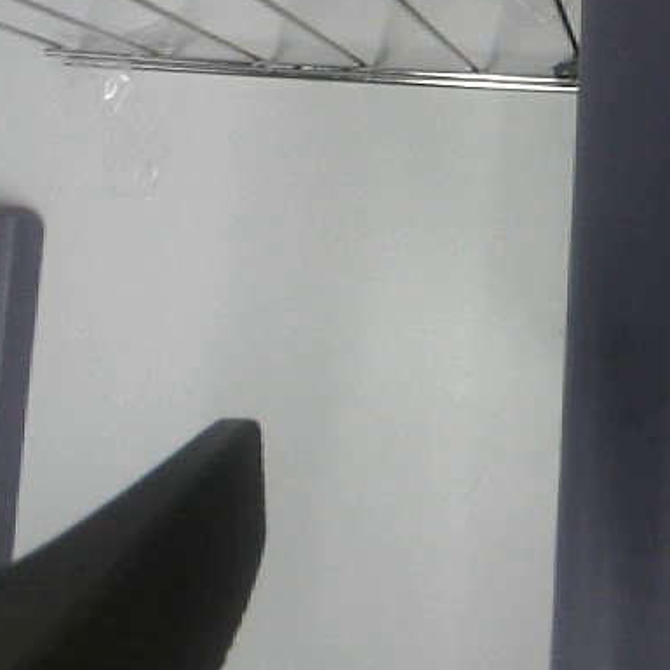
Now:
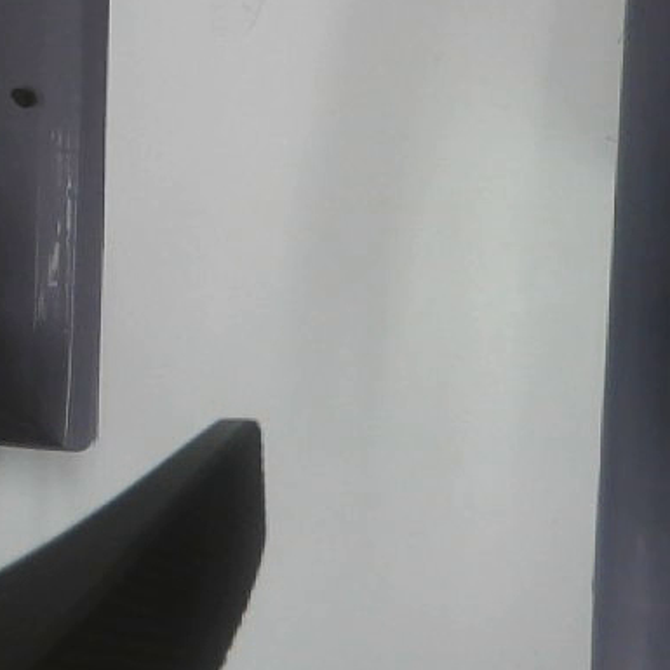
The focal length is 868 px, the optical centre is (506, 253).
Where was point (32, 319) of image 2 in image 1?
out of view
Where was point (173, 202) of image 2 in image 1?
[60, 385]
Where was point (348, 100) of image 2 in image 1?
[262, 277]
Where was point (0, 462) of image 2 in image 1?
out of view
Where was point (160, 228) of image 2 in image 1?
[46, 415]
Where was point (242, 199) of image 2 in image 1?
[139, 385]
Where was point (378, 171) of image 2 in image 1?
[295, 360]
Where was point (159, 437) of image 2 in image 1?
hidden
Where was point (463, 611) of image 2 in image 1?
out of view
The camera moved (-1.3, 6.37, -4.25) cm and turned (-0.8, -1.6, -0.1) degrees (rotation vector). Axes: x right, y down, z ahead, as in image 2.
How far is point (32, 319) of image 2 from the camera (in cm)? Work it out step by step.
In image 1: out of view, so can't triangulate
Depth ≈ 38.4 cm
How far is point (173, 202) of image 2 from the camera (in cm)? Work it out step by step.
In image 1: (60, 385)
Lens distortion: small
Without the rotation = (60, 385) rotated by (0.8, 1.6, 0.1) degrees = (91, 370)
Parallax in y = 370 - 202 = 168 px
Pixels from centre = 370 - 253 = 117 px
Depth = (focal length · move down - pixels from centre · move ahead) / parallax = (868 · 6.37 - 117 · (-4.25)) / 168 = (5529.16 - (-497.25)) / 168 = 6026.41 / 168 = 35.9 cm
